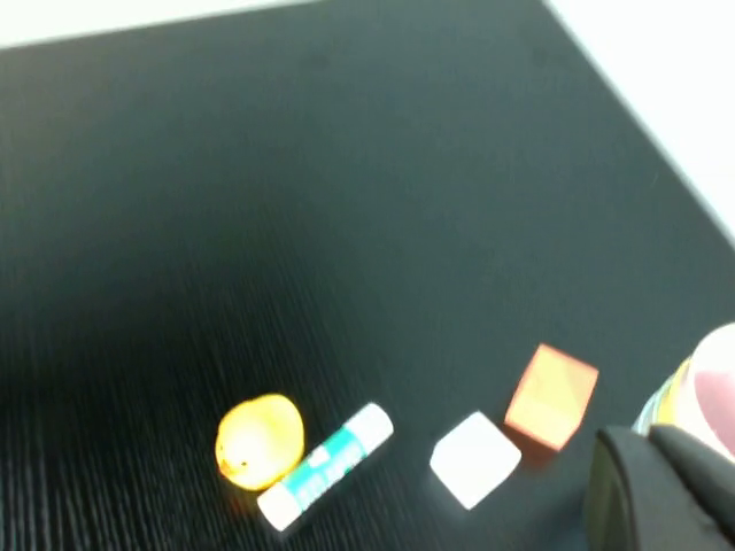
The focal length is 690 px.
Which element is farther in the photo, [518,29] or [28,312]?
[518,29]

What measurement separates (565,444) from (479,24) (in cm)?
40.3

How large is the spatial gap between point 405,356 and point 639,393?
0.147 meters

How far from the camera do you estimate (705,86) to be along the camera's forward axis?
1.772 ft

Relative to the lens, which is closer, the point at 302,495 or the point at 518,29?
the point at 302,495

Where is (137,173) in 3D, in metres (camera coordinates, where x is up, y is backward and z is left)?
(0.080, -0.504, 0.160)

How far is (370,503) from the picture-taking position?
38.3 centimetres

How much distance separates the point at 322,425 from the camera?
40.5 cm

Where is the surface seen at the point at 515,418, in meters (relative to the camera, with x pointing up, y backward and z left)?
(-0.076, -0.390, -0.088)

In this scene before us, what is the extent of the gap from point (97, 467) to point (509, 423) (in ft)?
0.757

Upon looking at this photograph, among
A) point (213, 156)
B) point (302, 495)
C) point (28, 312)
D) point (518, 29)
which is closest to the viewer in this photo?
point (302, 495)

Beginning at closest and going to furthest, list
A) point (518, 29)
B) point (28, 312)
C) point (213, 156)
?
point (28, 312) < point (213, 156) < point (518, 29)

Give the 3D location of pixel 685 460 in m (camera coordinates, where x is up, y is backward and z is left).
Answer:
(-0.025, -0.100, -0.046)

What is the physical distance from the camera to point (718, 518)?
0.279 ft

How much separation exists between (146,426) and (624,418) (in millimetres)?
284

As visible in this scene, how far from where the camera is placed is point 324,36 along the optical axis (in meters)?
0.613

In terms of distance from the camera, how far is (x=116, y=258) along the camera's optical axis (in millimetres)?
460

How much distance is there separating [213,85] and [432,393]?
1.028 ft

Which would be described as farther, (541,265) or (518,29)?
(518,29)

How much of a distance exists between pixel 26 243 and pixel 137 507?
7.85 inches

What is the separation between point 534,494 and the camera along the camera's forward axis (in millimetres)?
393

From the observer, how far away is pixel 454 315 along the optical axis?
45.8 cm

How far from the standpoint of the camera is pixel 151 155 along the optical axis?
1.692ft
